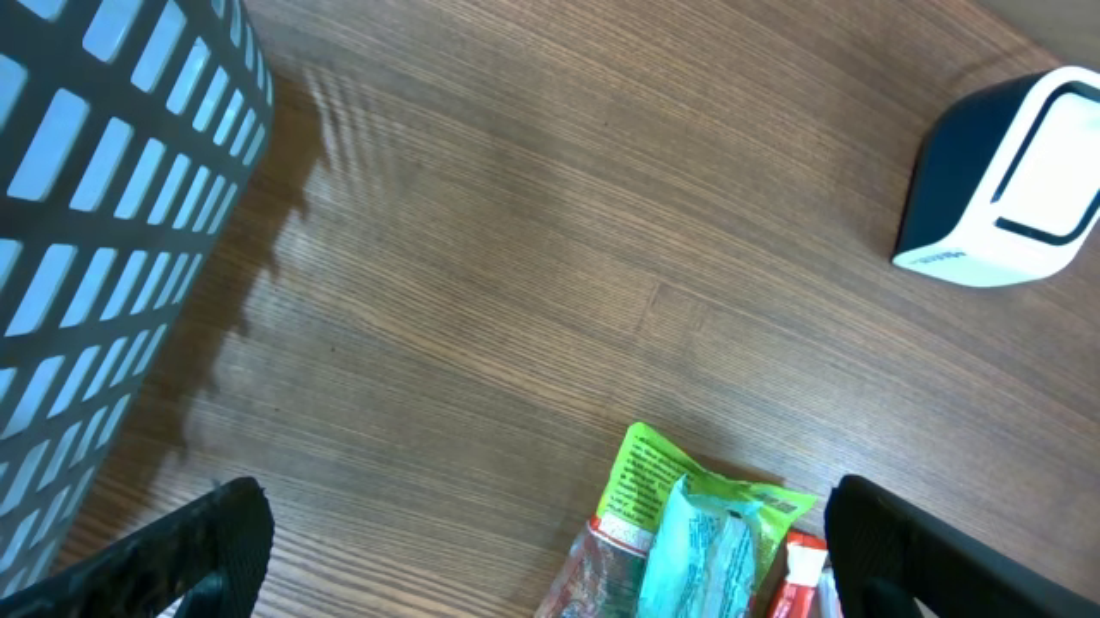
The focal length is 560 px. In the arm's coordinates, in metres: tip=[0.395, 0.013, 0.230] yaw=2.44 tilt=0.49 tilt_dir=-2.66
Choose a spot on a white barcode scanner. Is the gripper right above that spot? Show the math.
White barcode scanner: pixel (1002, 206)
Where the gripper would land: (471, 363)
Gap right in the image ≈ 0.303 m
Gap up in the image ≈ 0.094 m
Image right, in the arm's axes = (cos(yaw), sin(yaw)) = (cos(2.44), sin(2.44)) = (-0.764, 0.645)
Image up, in the arm's axes = (-sin(yaw), cos(yaw)) = (-0.645, -0.764)
Move = gap right × image right + gap up × image up = 0.303 × (-0.764, 0.645) + 0.094 × (-0.645, -0.764) = (-0.292, 0.124) m
New position = tip + move = (0.395, 0.013) + (-0.292, 0.124) = (0.103, 0.137) m
Distance to move = √((-0.292)² + 0.124²) = 0.317 m
Lined up (within 0.02 m)? 0.317 ≥ 0.02, so no
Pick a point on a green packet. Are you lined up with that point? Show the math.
Green packet: pixel (650, 466)
Where the gripper would land: (471, 363)
Gap right in the image ≈ 0.106 m
Gap up in the image ≈ -0.061 m
Image right, in the arm's axes = (cos(yaw), sin(yaw)) = (cos(2.44), sin(2.44)) = (-0.764, 0.645)
Image up, in the arm's axes = (-sin(yaw), cos(yaw)) = (-0.645, -0.764)
Move = gap right × image right + gap up × image up = 0.106 × (-0.764, 0.645) + (-0.061) × (-0.645, -0.764) = (-0.042, 0.115) m
New position = tip + move = (0.395, 0.013) + (-0.042, 0.115) = (0.353, 0.128) m
Distance to move = √((-0.042)² + 0.115²) = 0.122 m
Lined up (within 0.02 m)? 0.122 ≥ 0.02, so no
